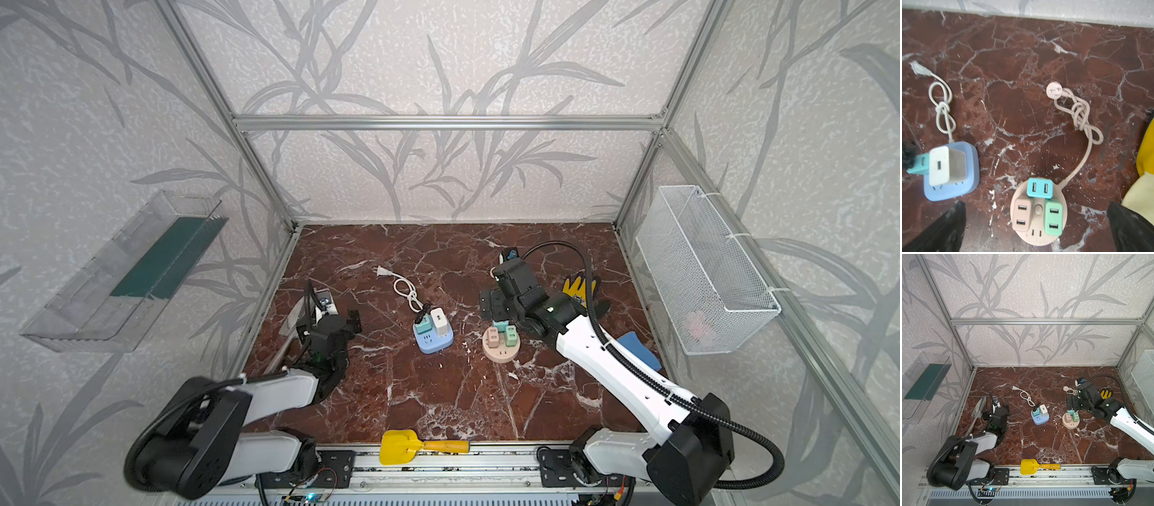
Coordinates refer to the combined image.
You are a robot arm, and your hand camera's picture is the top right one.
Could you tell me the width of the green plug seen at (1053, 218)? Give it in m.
The green plug seen at (1053, 218): about 0.03 metres.
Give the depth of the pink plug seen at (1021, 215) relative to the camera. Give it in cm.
Close to 21 centimetres.
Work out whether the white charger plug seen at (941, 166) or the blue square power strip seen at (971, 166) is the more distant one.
The blue square power strip is deeper.
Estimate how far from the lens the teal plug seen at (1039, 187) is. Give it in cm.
22 centimetres.
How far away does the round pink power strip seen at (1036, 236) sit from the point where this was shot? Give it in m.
It's about 0.24 metres away.
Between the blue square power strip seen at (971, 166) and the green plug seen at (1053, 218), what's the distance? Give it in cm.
Looks like 18 centimetres.
